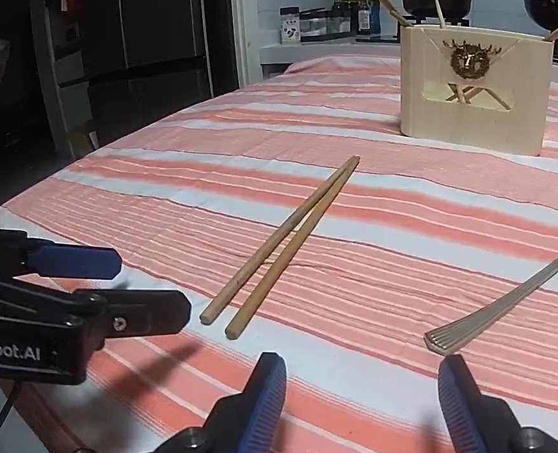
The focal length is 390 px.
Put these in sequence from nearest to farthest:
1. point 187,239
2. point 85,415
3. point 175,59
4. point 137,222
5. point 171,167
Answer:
point 85,415 → point 187,239 → point 137,222 → point 171,167 → point 175,59

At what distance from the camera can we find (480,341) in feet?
0.520

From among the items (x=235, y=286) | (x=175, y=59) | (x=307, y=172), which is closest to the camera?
(x=235, y=286)

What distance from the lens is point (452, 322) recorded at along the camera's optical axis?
0.559ft

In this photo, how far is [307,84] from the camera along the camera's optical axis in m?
0.714

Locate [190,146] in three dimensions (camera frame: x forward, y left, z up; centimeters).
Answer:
(47.1, 11.1, 9.8)

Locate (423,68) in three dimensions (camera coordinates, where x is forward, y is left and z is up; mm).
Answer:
(362, -140, 166)

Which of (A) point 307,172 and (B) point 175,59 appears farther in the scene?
(B) point 175,59

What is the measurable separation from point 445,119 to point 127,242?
32.3 cm

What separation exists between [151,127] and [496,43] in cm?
51.4

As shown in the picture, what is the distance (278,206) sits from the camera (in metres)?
0.301

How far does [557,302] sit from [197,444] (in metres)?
0.190

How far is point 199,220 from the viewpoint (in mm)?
299

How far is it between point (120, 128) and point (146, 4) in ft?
1.821

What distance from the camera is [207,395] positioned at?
0.156 metres

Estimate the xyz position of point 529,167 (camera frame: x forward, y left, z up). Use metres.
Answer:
(0.314, -0.232, 0.061)

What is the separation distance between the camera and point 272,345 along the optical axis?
17.8cm

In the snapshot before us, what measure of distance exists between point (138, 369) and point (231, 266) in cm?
9.0

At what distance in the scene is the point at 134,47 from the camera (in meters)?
1.277

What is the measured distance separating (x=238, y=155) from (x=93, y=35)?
1.467 meters

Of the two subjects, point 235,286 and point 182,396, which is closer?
point 182,396

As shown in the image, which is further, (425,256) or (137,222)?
(137,222)

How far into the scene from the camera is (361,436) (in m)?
0.128
